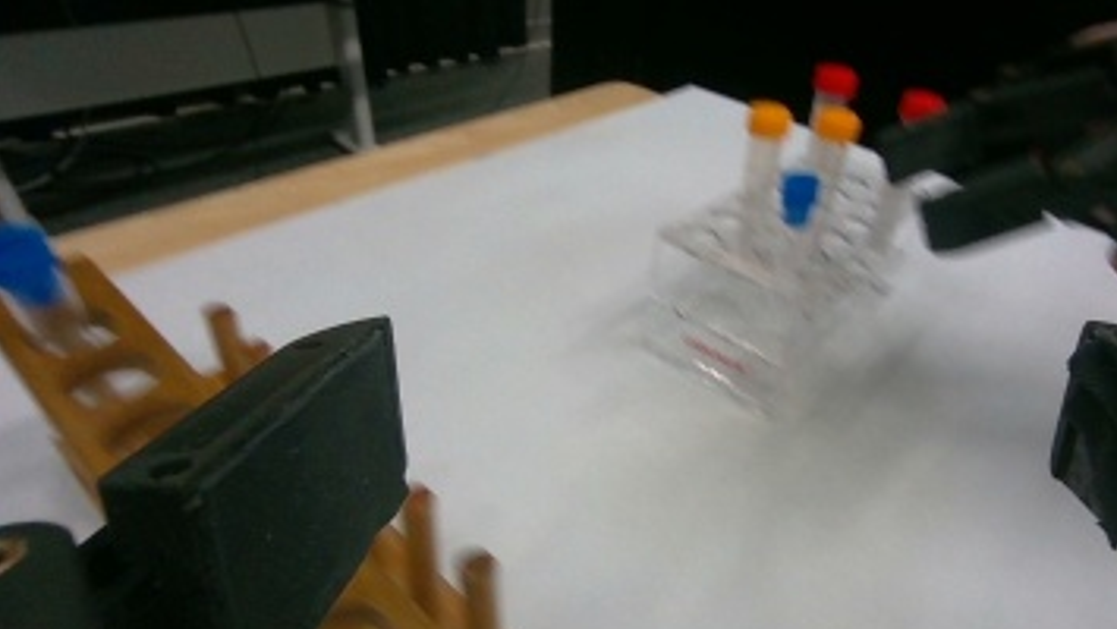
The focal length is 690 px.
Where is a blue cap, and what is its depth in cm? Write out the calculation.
Pixel: (33, 294)
Endpoints: (29, 224), (29, 303)
Size in pixels = 303 − 224 = 79 px
Physical size ≈ 2.2 cm
Distance from the camera = focal length × physical size ÷ size in pixels = 690 × 2.2 ÷ 79 = 19.2 cm
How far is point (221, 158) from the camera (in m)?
1.75
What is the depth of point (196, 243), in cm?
43.7
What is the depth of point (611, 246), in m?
0.45
